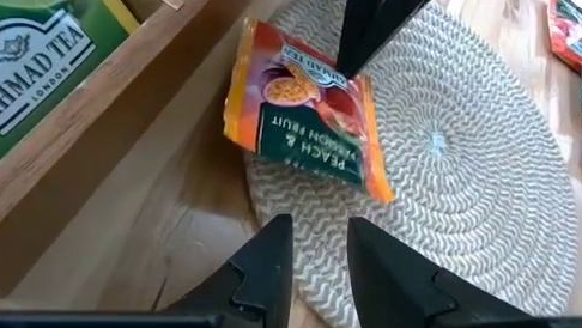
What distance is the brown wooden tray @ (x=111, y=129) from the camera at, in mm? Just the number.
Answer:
111
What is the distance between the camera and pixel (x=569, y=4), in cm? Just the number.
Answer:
32.0
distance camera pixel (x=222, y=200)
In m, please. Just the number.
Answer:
0.142
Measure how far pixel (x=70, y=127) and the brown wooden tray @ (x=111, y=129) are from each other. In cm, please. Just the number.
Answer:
1.7
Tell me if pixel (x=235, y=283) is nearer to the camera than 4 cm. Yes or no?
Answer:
No
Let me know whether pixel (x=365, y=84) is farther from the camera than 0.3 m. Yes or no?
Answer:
No
